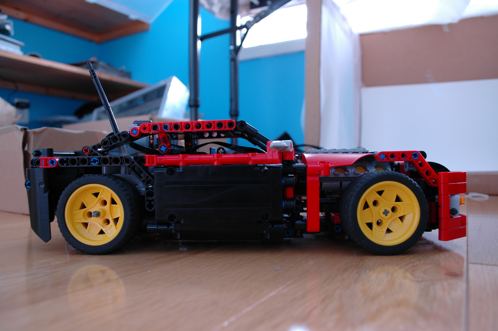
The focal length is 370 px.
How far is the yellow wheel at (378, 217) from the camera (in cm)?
26.1
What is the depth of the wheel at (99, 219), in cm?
27.3
